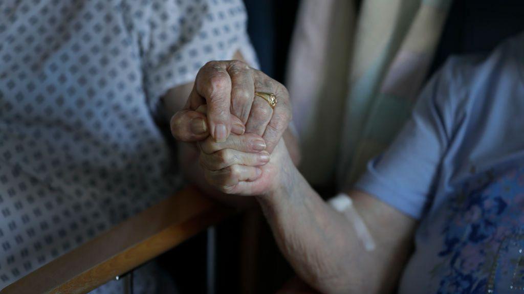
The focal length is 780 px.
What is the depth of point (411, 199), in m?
0.775
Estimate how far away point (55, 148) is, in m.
0.824
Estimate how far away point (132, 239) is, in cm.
69.8
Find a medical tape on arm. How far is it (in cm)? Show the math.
Location: (353, 219)
Endpoints: (336, 195), (374, 249)
Apparent size = sqrt((374 - 336)^2 + (249 - 195)^2) = 66 px
Physical size: about 6.5 cm
Depth = focal length * physical size / apparent size = 780 * 6.5 / 66 = 76.8 cm
